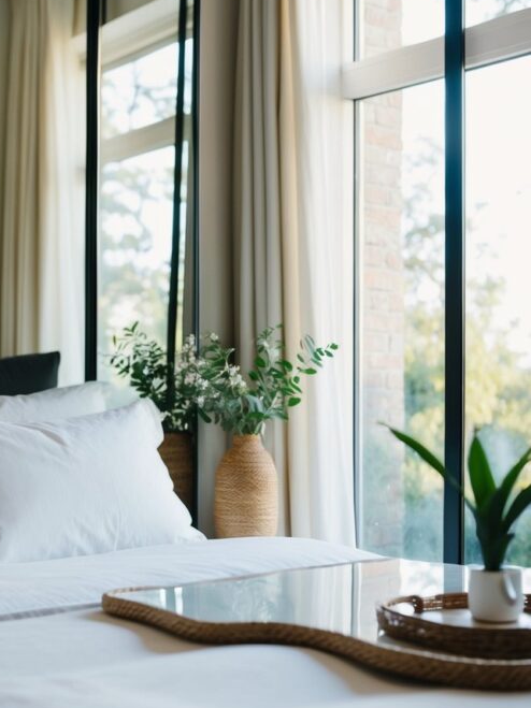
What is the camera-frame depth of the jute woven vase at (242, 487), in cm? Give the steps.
Edge pixels: (247, 435), (246, 537)
Actual size parallel to the image plane: about 33.2 cm
Size in pixels = sqrt((247 - 246)^2 + (537 - 435)^2) = 102 px
Focal length: about 1110 px
Distance = focal length * actual size / size in pixels = 1110 * 33.2 / 102 = 361.3 cm
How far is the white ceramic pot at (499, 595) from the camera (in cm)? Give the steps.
Edge pixels: (502, 568), (502, 624)
Actual size parallel to the image plane: about 8.1 cm
Size in pixels = 624 - 568 = 56 px
Distance = focal length * actual size / size in pixels = 1110 * 8.1 / 56 = 160.6 cm
